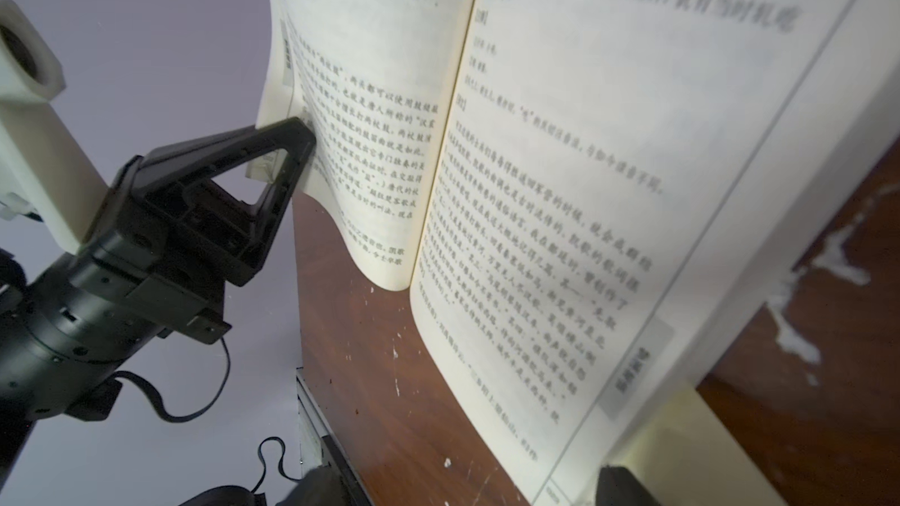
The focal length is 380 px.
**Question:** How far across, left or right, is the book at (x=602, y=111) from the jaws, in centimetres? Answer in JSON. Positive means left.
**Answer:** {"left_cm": -3.4}

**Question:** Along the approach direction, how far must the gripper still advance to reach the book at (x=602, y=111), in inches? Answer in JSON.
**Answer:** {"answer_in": 1.5}

